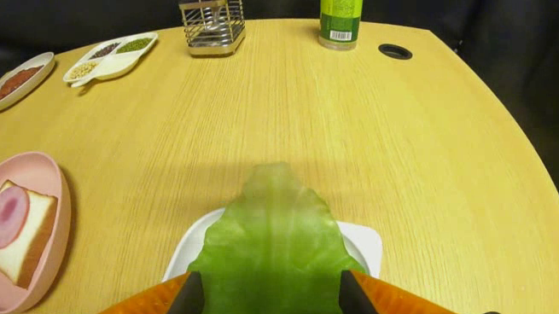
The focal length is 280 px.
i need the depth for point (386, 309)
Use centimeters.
9.5 cm.
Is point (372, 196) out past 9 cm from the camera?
Yes.
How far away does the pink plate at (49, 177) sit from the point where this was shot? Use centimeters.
21.4 cm.
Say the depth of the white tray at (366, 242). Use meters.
0.180 m.
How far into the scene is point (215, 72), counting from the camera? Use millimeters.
357 mm.
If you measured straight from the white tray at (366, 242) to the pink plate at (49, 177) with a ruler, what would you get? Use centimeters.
30.2 cm.
